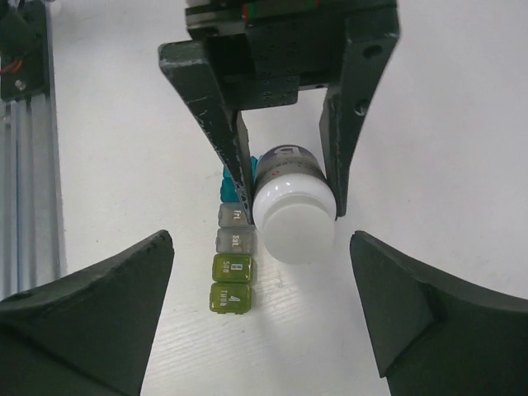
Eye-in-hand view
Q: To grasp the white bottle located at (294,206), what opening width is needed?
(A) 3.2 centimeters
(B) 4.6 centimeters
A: (B)
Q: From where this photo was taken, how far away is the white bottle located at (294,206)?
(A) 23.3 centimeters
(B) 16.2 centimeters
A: (B)
